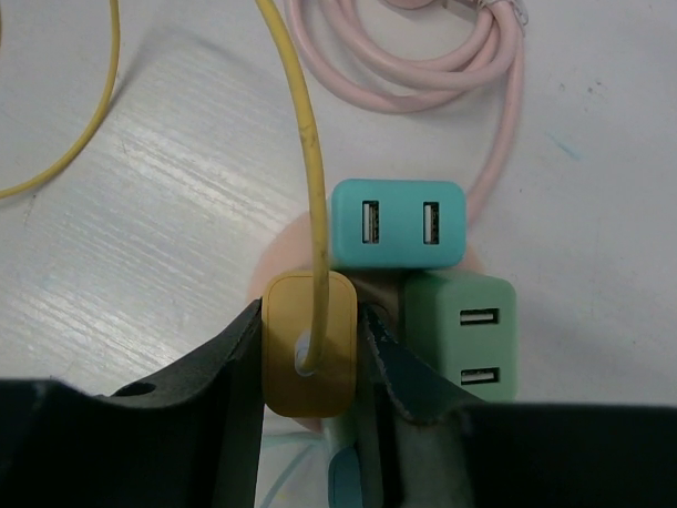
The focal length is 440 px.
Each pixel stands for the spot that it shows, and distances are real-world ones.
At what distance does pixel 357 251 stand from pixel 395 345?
0.038 m

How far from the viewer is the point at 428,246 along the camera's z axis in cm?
13.3

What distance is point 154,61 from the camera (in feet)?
0.581

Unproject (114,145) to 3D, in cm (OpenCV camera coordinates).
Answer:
(-9.3, -4.5, 17.7)

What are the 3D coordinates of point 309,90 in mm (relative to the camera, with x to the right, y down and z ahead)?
(-12, -68, 182)

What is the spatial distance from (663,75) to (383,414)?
0.206m

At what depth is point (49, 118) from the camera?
0.175 meters

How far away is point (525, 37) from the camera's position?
0.612 feet

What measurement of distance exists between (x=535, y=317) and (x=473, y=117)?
0.092 m

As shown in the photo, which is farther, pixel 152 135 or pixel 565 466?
pixel 152 135

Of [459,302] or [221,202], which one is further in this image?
[221,202]

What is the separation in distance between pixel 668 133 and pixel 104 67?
244mm

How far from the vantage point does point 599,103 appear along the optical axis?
0.623ft

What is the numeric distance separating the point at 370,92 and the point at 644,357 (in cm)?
17.0

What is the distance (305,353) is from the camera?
0.407 ft

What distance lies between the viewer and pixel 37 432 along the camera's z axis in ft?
0.122

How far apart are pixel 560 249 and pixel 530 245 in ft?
0.045

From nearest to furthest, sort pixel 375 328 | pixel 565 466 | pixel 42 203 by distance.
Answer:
pixel 565 466
pixel 375 328
pixel 42 203

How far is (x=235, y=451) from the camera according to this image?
98 millimetres

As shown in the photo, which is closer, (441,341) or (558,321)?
(441,341)

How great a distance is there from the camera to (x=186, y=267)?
0.594ft

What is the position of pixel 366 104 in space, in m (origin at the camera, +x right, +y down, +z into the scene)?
(0.012, -0.063, 0.183)

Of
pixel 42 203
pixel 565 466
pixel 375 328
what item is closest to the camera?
pixel 565 466
